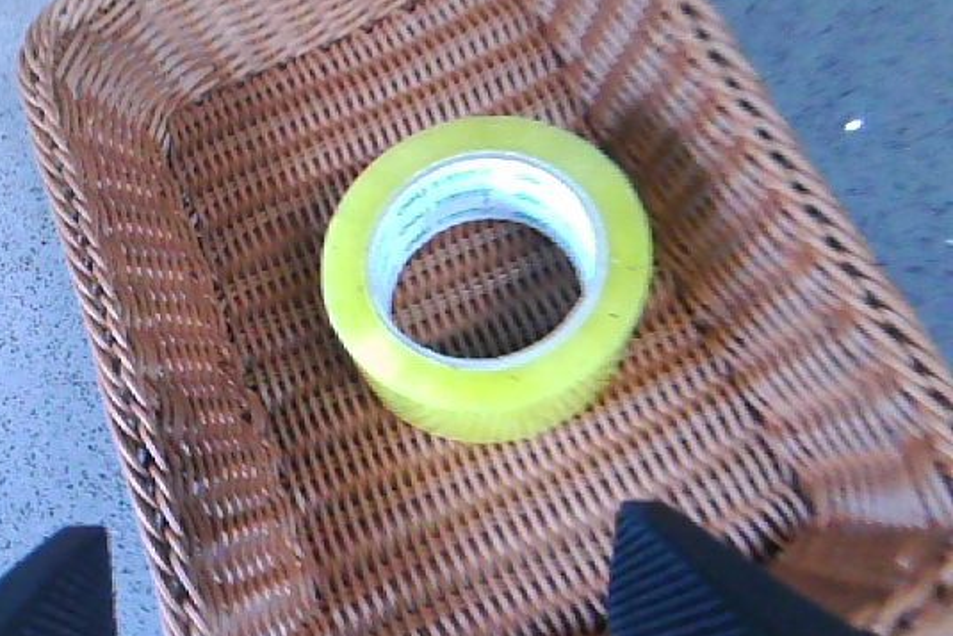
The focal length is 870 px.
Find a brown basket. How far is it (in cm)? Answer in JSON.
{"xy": [380, 590], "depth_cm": 31.8}
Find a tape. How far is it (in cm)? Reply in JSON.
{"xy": [467, 170], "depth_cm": 31.9}
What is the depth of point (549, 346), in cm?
28.7
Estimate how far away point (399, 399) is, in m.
0.304
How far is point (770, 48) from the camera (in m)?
0.370
